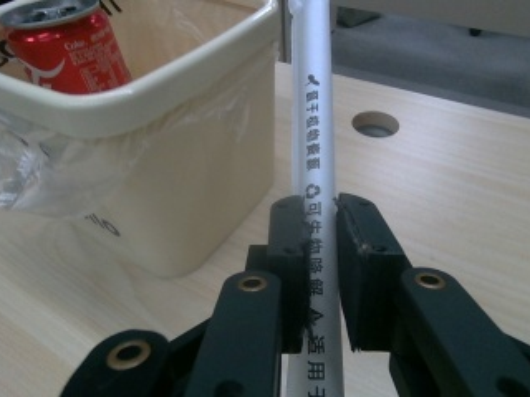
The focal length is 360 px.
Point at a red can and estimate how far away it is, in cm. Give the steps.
Position in the image: (67, 50)
Edge pixels: (22, 62), (113, 32)
Apparent size = sqrt((113 - 22)^2 + (62 - 32)^2) = 96 px
Real size ≈ 5.3 cm
Depth = focal length * real size / apparent size = 360 * 5.3 / 96 = 19.9 cm
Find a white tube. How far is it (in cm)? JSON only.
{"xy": [312, 156], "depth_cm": 10.9}
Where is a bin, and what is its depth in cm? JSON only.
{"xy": [141, 106], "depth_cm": 15.7}
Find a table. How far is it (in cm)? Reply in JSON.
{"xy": [515, 215], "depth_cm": 28.9}
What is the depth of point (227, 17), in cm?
25.6
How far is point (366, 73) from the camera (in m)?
1.678
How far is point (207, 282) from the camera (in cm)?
25.6
